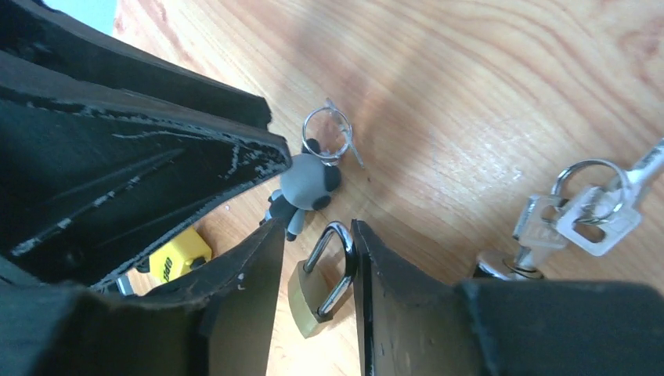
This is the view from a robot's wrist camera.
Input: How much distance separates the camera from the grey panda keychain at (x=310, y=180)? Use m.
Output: 0.151 m
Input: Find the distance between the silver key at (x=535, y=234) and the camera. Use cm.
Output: 10.1 cm
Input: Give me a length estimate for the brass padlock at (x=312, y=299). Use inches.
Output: 1.9 in
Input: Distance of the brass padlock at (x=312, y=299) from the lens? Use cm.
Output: 14.4 cm
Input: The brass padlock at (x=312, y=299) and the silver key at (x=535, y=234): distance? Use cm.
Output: 8.9 cm
